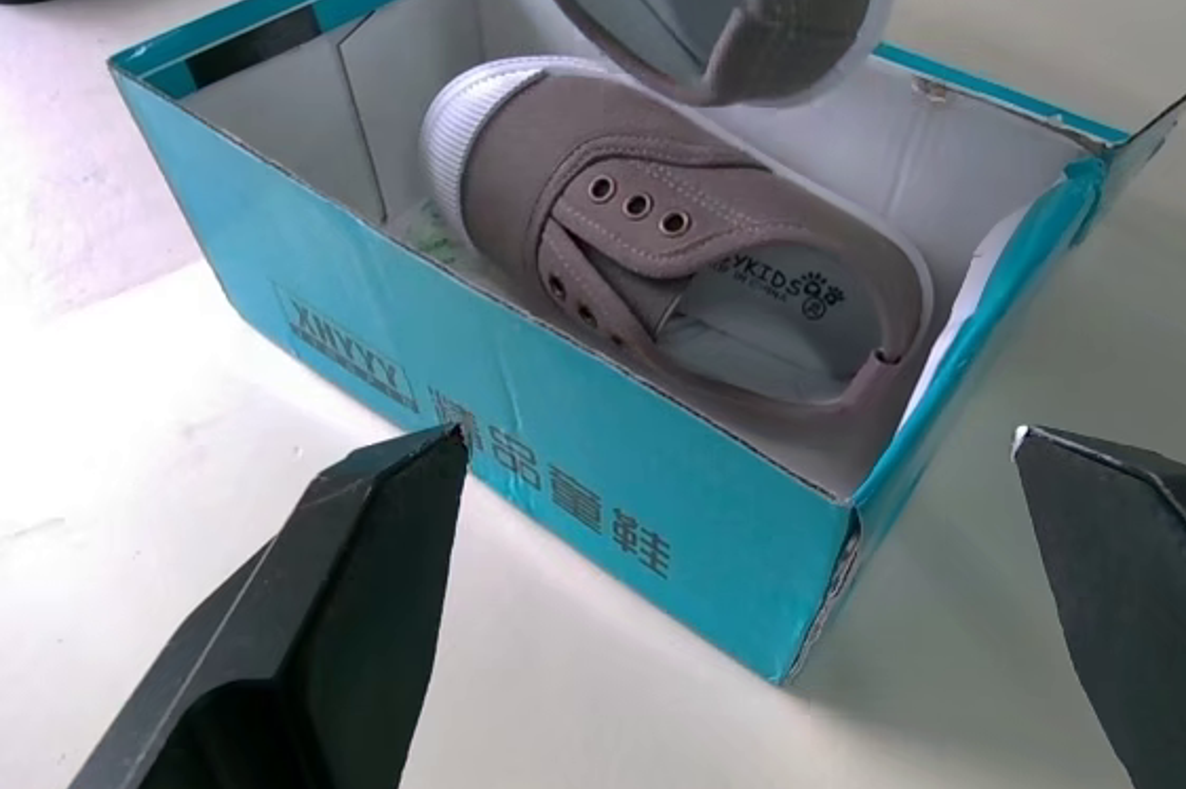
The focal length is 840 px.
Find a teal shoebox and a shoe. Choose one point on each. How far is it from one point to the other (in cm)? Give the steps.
Teal shoebox: at (279, 106), depth ≈ 23.9 cm
Shoe: at (686, 258), depth ≈ 21.4 cm
Offset across the image ≈ 12.7 cm
Depth offset = 23.9 − 21.4 = 2.5 cm
Total distance = √(offset across the image² + depth offset²) = √(12.7² + 2.5²) = 12.9 cm
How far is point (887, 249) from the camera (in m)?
0.22
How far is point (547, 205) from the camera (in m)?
0.23
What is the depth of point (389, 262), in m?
0.17
